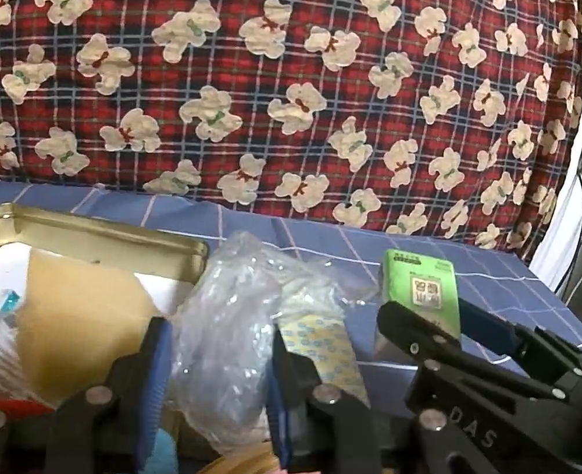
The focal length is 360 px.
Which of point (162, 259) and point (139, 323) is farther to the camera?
point (162, 259)

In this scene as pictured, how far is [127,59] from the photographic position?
342 millimetres

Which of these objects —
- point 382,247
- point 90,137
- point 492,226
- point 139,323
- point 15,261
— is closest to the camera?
point 139,323

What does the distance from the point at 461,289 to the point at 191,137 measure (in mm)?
411

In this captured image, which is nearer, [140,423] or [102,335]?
[140,423]

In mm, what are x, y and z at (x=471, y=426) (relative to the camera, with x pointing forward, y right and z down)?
(97, 65, 62)

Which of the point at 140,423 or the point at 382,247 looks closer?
the point at 140,423

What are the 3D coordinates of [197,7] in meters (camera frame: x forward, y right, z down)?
(0.337, -0.093, -0.264)

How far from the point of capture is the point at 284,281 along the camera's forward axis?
127mm

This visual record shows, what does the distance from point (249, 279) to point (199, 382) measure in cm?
3.8

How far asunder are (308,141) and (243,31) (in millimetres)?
169

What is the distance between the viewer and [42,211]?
0.252 meters

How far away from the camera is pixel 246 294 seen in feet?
0.378

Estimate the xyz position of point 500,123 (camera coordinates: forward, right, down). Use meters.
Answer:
(0.517, 0.374, -0.189)

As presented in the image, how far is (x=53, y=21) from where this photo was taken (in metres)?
0.288

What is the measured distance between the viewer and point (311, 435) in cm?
7.0

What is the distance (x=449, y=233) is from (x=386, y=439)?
0.608 metres

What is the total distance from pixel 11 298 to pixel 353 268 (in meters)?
0.355

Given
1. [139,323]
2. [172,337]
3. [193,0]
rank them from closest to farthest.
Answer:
[172,337], [139,323], [193,0]

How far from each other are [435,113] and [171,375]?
0.534 m

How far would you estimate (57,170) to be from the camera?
394mm

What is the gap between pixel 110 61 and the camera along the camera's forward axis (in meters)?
0.340

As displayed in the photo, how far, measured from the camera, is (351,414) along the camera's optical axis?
72mm
